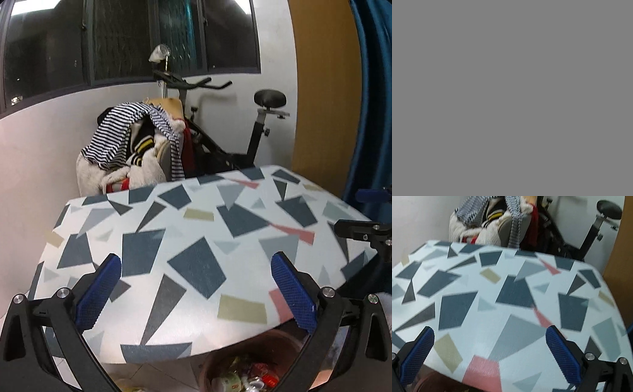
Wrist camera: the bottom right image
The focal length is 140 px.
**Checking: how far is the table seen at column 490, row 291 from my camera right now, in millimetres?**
Roughly 426 mm.

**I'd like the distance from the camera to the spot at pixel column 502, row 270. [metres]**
Roughly 0.516 m.

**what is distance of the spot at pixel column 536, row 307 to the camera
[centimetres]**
Roughly 39.0 cm.

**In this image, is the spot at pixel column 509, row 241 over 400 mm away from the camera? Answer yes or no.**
Yes.

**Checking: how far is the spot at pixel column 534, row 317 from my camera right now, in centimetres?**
Roughly 36.3 cm.

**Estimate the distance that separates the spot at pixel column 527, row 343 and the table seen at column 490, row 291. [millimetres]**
Roughly 200 mm.

